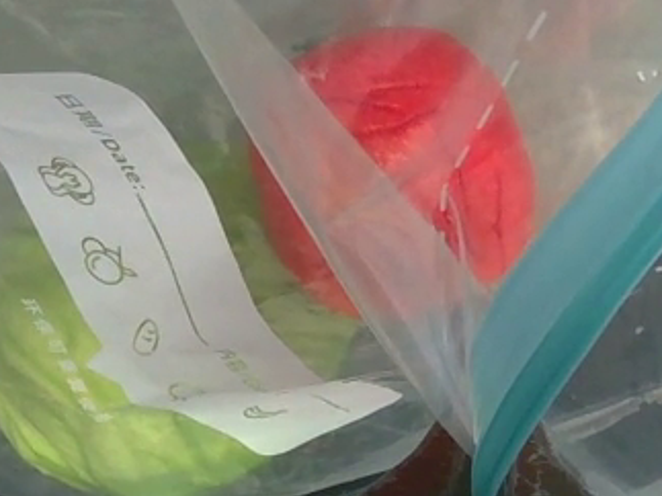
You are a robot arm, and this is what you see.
Operator: depth check: the spot at pixel (89,374) beyond the spot at pixel (611,384)?
Robot: No.
Operator: Report the depth value at the spot at pixel (558,175). In millimetres, please. Number only.
Robot: 349
Operator: Distance of the spot at pixel (533,76) from the lens? In millimetres, please. Number only.
Robot: 333
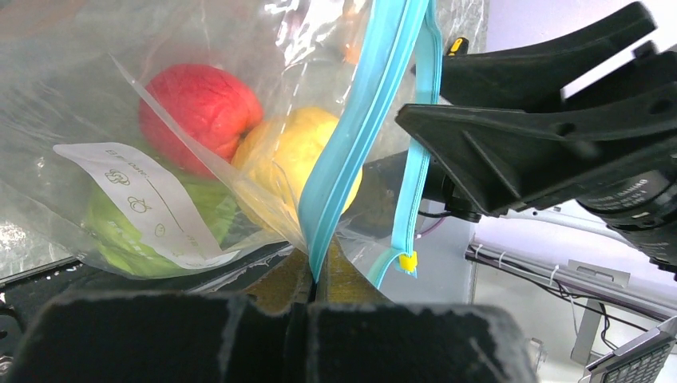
Operator: depth check: the spot at pixel (180,107) beyond the spot at pixel (51,221)?
Robot: No.
Operator: Report the depth value at the spot at pixel (609,21). In millimetres, please. Number only.
Robot: 183
Operator: Distance of the spot at pixel (91,202) from the lens? In millimetres, please. Number only.
Robot: 245
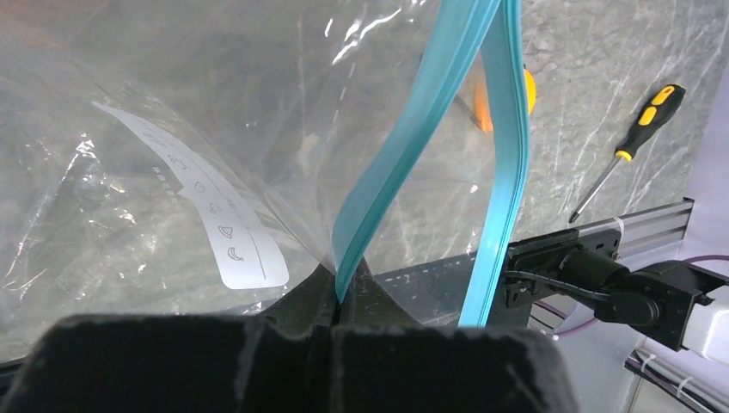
Operator: depth check: the spot at pixel (183,93) beyond the spot at pixel (595,298)?
Robot: No.
Operator: Report the depth value at the spot at pixel (665,235). In millimetres, please. Number only.
Robot: 579
Operator: Distance of the spot at pixel (158,250) from the lens? In millimetres, please. Number only.
Robot: 261
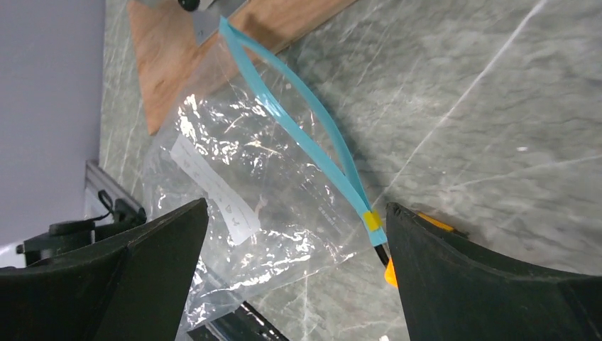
Operator: depth check: the spot at pixel (188,176) beyond the spot at pixel (84,150)?
Robot: No.
Operator: Report the depth value at the spot at pixel (514,244). In millimetres, please. Number only.
Robot: 193
Operator: Distance of the spot at pixel (492,110) from the lens? In millimetres, please. Number only.
Robot: 196
